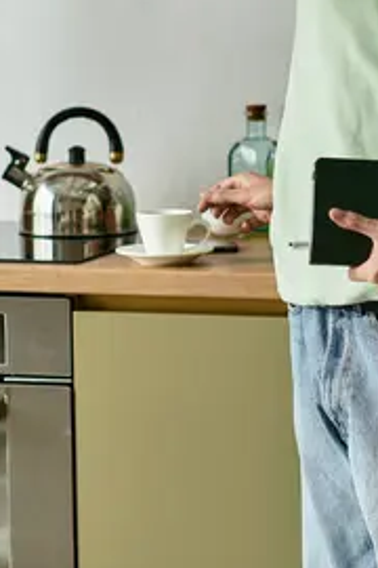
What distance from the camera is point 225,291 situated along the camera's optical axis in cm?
305

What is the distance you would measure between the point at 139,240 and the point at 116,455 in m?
0.42

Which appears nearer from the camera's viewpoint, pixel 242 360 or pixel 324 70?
pixel 324 70

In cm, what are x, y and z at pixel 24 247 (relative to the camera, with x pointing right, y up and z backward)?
(-27, 6, -335)

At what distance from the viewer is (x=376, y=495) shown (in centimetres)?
251

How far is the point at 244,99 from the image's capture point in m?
3.68

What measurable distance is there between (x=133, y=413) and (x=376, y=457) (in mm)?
715

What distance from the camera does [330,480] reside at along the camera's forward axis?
261 centimetres

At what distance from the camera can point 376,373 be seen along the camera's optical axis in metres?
2.48

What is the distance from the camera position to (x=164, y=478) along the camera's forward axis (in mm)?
3164

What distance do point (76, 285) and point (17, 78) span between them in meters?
0.79

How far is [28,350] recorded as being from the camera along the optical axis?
3.16 meters

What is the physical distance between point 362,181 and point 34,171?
1.25m

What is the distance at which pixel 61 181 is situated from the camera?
3403 mm

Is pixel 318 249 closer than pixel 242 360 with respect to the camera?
Yes

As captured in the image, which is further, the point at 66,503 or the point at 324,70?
the point at 66,503

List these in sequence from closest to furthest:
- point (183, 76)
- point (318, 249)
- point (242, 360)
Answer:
point (318, 249)
point (242, 360)
point (183, 76)

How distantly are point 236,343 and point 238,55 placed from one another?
2.55 ft

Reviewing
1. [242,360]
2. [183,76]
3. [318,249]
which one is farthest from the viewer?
[183,76]

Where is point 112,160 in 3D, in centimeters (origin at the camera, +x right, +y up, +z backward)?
(-13, 21, -349)

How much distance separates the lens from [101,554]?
126 inches

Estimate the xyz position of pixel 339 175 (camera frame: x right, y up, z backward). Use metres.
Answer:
(0.17, 0.12, -2.35)

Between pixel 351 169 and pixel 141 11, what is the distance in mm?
1432
